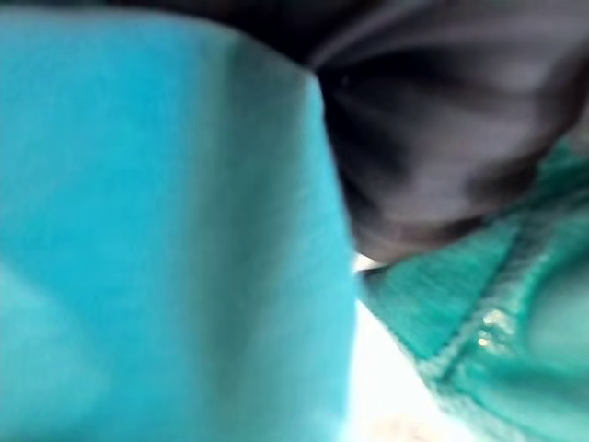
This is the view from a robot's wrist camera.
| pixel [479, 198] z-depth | 0.073 m |
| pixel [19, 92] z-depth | 0.051 m |
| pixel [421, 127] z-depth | 0.063 m |
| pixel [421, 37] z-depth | 0.056 m |
